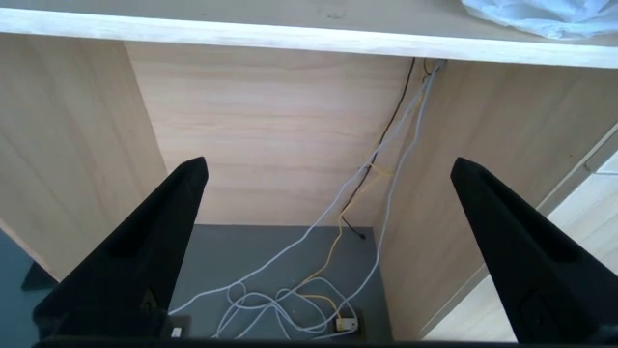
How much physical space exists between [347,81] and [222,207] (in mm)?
631

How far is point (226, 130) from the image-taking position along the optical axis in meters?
0.91

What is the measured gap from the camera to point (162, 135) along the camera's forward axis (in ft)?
2.99

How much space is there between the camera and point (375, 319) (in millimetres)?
1061

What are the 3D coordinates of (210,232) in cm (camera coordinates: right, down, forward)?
(-38.3, 19.3, 121.4)

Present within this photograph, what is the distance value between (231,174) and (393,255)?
0.59m

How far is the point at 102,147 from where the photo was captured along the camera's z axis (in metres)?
0.66

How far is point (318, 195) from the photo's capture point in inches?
44.80

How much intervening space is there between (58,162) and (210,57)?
1.292 ft

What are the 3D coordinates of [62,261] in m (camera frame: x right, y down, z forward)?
(-0.452, 0.144, 0.575)

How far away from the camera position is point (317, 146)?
97.9 cm

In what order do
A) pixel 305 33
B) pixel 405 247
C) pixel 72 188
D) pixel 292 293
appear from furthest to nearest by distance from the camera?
pixel 292 293 → pixel 405 247 → pixel 72 188 → pixel 305 33

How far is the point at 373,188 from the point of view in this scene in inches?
43.89

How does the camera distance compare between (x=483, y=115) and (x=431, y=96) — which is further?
(x=431, y=96)

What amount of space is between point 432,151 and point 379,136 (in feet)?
0.63

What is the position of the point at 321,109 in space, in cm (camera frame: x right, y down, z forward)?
(2.4, -19.7, 88.8)

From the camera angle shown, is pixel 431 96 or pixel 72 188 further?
pixel 431 96

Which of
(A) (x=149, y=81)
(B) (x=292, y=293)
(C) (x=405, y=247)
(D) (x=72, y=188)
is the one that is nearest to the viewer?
(D) (x=72, y=188)

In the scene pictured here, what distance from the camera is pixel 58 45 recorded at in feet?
1.72

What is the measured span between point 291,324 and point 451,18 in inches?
38.64

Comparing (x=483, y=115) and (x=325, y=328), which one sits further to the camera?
(x=325, y=328)

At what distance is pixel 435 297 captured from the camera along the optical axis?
778 millimetres

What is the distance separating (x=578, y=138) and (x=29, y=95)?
0.78 meters
